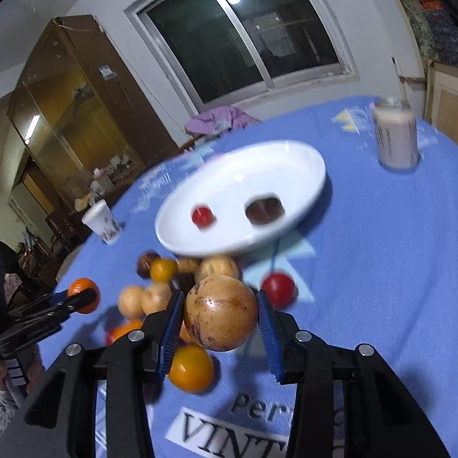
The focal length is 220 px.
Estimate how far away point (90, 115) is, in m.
1.063
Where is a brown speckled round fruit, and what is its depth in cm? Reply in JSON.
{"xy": [220, 309], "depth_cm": 10.2}
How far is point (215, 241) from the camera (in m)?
0.277
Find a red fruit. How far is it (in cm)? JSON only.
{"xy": [279, 285], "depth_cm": 16.9}
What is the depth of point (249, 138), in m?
0.503
